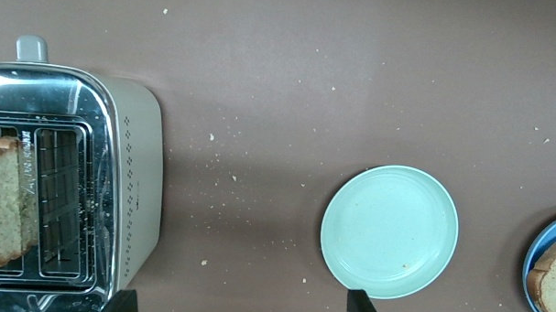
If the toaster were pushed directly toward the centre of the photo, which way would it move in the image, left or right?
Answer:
Right.
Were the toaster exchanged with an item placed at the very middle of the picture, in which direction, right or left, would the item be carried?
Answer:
Left.
